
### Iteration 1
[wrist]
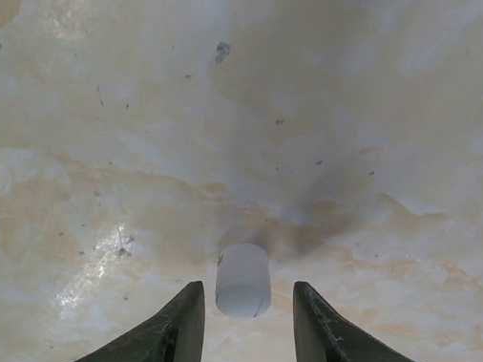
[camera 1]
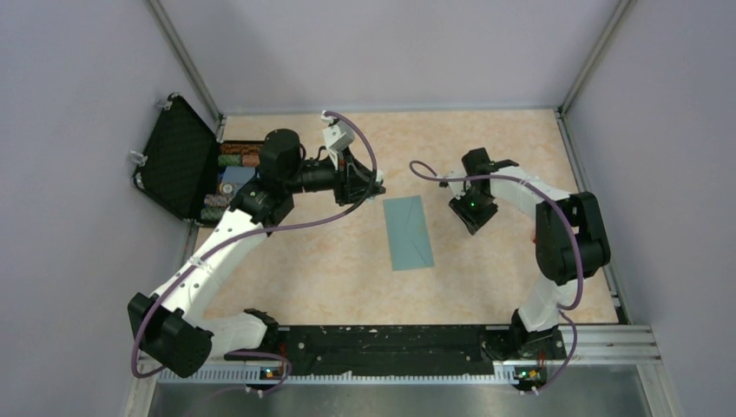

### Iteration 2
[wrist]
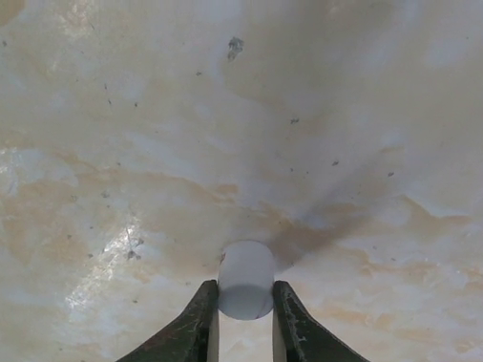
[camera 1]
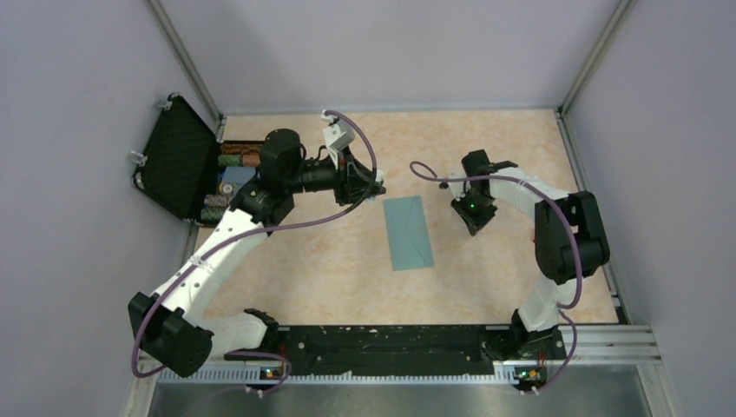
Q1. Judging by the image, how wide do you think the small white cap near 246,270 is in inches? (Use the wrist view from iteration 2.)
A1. 0.7 in

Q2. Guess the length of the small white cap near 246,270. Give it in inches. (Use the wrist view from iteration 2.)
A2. 1.1 in

